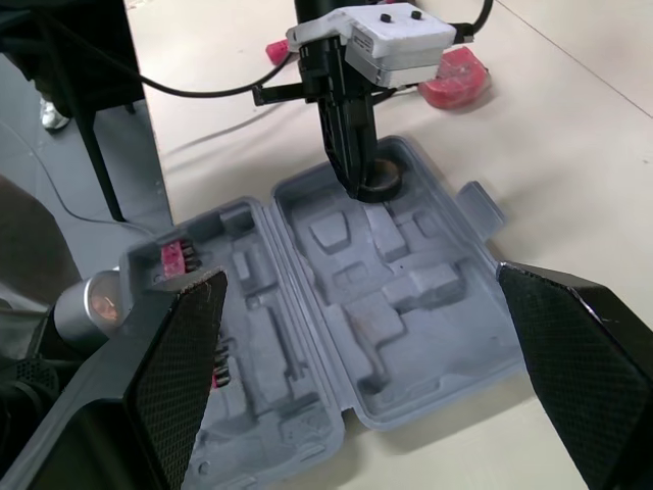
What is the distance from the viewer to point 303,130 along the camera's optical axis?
37.8 centimetres

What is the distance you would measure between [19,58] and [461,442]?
1.18 meters

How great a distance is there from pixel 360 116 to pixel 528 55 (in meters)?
0.22

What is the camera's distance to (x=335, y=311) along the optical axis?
0.26 meters

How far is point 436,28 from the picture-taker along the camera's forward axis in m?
0.20

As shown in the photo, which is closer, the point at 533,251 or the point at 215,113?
the point at 533,251

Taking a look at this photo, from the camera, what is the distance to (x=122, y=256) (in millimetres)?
320

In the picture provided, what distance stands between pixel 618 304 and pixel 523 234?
230mm

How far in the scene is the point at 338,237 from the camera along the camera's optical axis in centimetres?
30.2

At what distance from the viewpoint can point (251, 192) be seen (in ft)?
1.15

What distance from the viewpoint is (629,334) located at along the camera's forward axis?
0.209ft

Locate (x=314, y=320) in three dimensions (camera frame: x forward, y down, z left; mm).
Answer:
(261, 49, 8)

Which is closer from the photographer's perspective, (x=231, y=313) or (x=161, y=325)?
(x=161, y=325)

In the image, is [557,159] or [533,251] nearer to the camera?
[533,251]

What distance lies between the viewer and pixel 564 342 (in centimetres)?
7.5

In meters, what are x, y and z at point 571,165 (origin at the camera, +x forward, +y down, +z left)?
(0.305, -0.060, -0.189)

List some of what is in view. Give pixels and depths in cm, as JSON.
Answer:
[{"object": "tape roll", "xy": [387, 183], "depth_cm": 30.3}, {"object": "white box", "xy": [393, 41], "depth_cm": 18.5}]

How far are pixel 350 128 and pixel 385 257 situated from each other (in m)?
0.09
